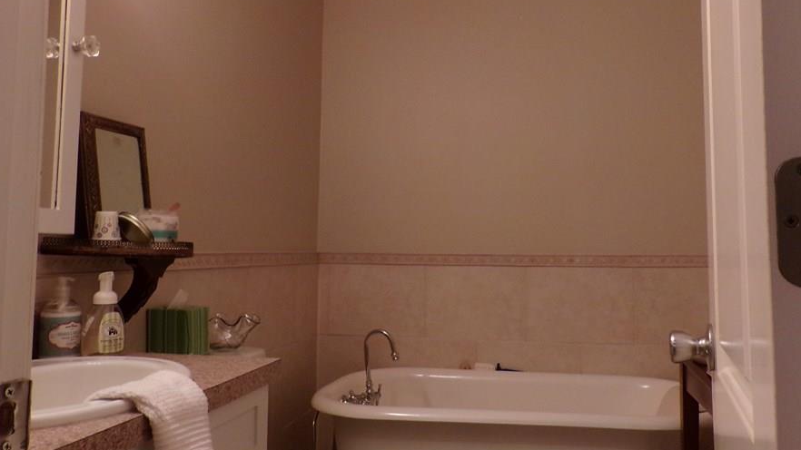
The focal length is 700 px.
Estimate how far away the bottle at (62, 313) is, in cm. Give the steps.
Edges: (61, 276), (59, 357)
True span ≈ 15.8 cm
Span in the image = sqrt((61 - 59)^2 + (357 - 276)^2) = 81 px
Depth = focal length * true span / span in the image = 700 * 15.8 / 81 = 136.5 cm
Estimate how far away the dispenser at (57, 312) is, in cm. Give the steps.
Edges: (62, 276), (58, 357)
True span ≈ 15.8 cm
Span in the image = sqrt((62 - 58)^2 + (357 - 276)^2) = 81 px
Depth = focal length * true span / span in the image = 700 * 15.8 / 81 = 136.5 cm
